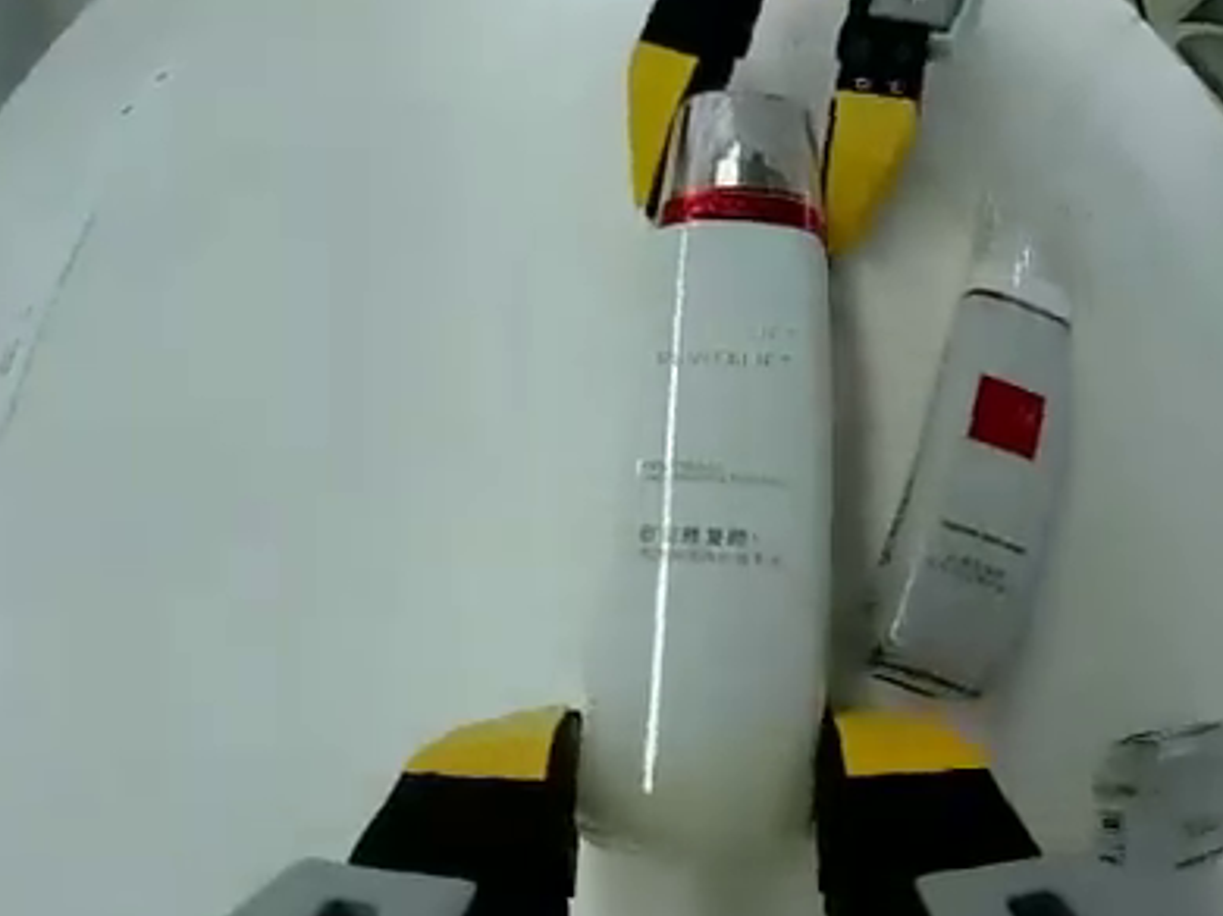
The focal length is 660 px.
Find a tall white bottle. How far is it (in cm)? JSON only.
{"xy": [710, 635], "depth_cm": 9.6}
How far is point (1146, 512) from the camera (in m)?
0.137
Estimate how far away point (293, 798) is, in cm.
12.1
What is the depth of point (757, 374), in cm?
11.5
